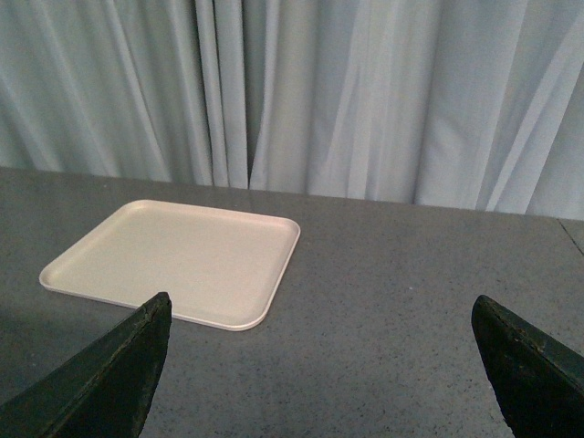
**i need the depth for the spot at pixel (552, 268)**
48.4 centimetres

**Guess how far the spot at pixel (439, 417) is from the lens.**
31.6 centimetres

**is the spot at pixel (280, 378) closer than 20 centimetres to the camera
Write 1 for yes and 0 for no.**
0

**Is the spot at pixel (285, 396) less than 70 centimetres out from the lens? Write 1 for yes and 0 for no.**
1

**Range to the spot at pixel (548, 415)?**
7.3 centimetres

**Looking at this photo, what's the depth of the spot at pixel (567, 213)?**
57.1 centimetres

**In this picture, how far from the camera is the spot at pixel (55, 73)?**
63.9 centimetres

